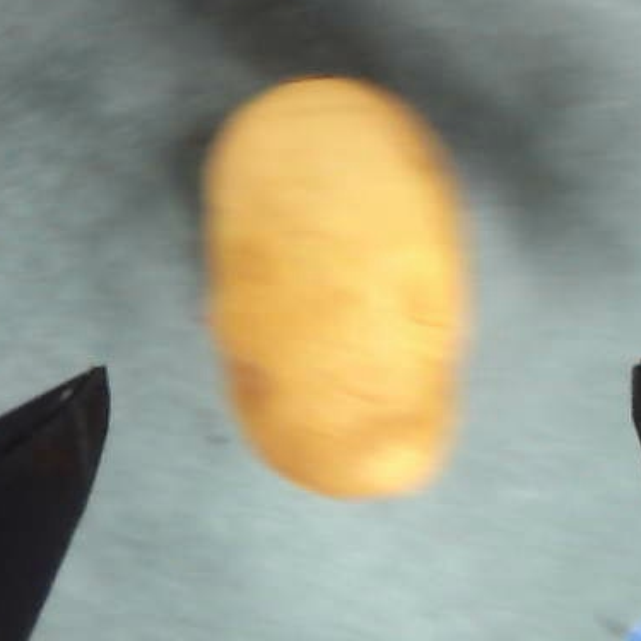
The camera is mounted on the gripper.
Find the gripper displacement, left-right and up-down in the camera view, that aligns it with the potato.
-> Left: 0.7 cm, then up: 0.8 cm
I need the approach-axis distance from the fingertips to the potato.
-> 2.6 cm
